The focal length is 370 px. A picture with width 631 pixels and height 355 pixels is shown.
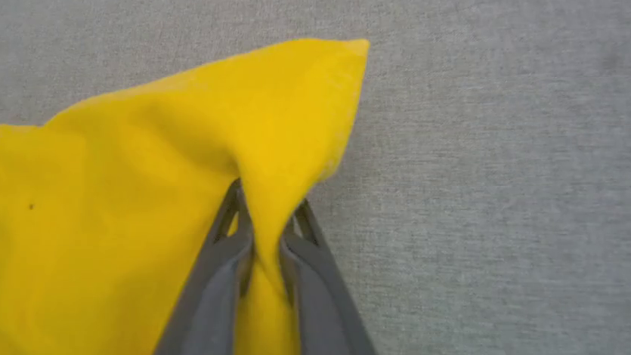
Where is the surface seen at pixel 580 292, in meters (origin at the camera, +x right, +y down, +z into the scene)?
(0.084, 0.037, 0.136)

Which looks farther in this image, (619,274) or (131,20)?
(131,20)

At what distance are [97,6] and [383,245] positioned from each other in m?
0.241

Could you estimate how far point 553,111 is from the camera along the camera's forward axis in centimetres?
15.7

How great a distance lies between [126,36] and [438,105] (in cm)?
18.3

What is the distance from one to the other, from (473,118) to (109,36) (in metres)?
0.209

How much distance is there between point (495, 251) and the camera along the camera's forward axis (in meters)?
0.143

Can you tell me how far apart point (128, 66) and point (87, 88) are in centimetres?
2.8

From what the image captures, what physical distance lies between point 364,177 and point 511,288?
61 mm

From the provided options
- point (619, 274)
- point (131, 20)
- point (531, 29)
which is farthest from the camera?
point (131, 20)

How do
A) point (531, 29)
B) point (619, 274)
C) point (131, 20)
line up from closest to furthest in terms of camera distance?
point (619, 274)
point (531, 29)
point (131, 20)

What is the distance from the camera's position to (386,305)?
0.141m

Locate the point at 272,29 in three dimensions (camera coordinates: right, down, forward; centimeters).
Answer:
(-2.2, -7.9, 19.4)

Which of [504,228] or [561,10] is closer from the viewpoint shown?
[504,228]

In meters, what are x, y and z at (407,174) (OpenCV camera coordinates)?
(0.036, -0.002, 0.155)

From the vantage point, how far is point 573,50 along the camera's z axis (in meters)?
0.165

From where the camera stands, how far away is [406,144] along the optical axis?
160 millimetres

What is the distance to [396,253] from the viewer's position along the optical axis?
0.481ft

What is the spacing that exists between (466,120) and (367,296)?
7.9 cm

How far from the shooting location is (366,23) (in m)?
0.186

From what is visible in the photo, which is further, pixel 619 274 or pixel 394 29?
pixel 394 29

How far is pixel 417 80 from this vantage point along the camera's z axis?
0.557 feet

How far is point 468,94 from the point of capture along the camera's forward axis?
164mm
